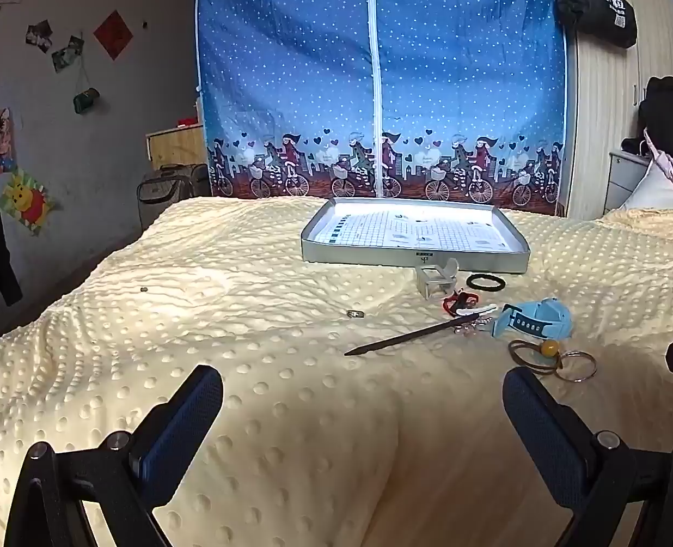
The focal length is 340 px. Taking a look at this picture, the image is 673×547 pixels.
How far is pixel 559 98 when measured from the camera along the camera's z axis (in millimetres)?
994

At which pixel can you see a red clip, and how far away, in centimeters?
[458, 301], 39.0 centimeters

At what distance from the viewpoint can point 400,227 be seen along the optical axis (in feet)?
2.022

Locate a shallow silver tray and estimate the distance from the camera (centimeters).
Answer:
(413, 260), 47.3 centimeters

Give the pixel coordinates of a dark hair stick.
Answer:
(401, 338)

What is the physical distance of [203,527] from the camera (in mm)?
137

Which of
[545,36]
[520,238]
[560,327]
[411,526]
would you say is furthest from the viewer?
[545,36]

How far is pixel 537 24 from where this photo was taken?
860mm

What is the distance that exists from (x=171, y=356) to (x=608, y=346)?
41.6 centimetres

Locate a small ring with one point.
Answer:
(355, 313)

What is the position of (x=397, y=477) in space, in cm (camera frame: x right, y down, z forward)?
(3.7, 13.3, 18.7)

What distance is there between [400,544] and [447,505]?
0.126ft

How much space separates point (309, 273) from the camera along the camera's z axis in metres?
0.458

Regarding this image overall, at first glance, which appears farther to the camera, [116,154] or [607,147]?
[116,154]

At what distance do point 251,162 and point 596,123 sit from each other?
4.994 feet

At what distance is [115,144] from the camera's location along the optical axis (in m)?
1.981

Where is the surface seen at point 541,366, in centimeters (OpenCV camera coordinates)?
(17.5, 8.1, 24.1)

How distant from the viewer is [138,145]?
222.5cm

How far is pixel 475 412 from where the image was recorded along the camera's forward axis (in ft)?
0.706

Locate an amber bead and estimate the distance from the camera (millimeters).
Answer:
(548, 347), 269 millimeters

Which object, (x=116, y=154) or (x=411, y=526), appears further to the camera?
(x=116, y=154)

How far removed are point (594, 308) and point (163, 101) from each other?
10.487 ft

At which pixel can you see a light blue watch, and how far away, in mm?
[532,317], 310 mm
